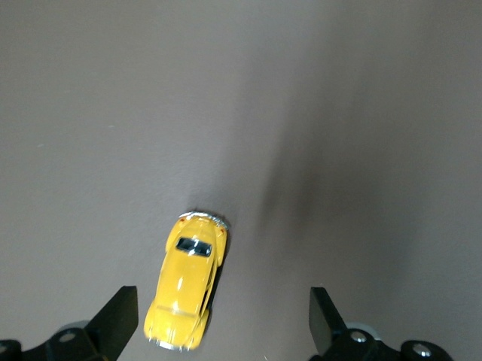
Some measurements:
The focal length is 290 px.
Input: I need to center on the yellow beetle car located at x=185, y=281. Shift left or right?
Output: left
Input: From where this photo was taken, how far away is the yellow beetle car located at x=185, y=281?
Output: 210 mm
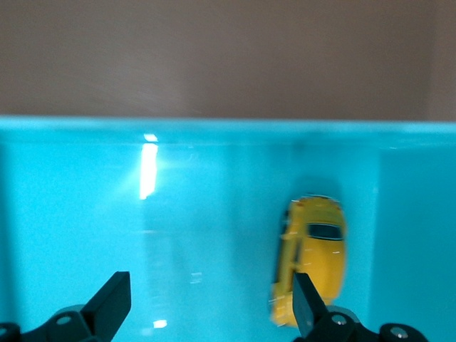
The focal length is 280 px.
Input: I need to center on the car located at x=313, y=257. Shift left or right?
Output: right
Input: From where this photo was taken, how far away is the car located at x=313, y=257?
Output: 190 mm
